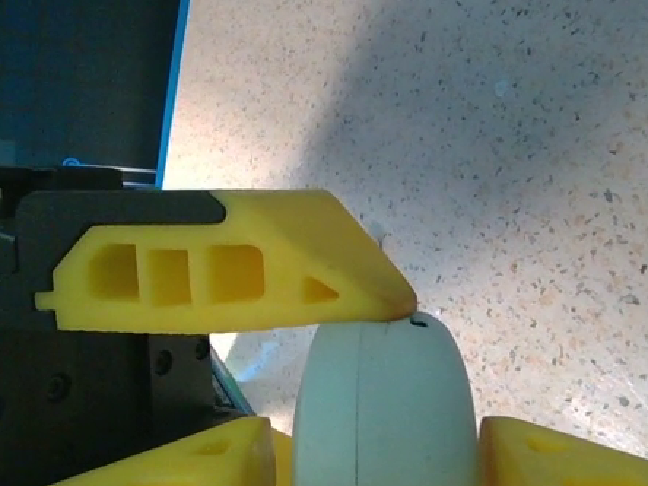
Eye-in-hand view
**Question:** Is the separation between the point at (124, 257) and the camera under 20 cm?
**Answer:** Yes

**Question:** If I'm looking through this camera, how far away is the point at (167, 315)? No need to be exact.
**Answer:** About 10 cm

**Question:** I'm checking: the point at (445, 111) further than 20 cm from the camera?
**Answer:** Yes

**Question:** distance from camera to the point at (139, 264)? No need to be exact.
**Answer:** About 10 cm

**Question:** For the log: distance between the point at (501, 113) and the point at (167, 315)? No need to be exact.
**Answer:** About 19 cm

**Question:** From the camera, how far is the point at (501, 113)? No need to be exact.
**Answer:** About 25 cm

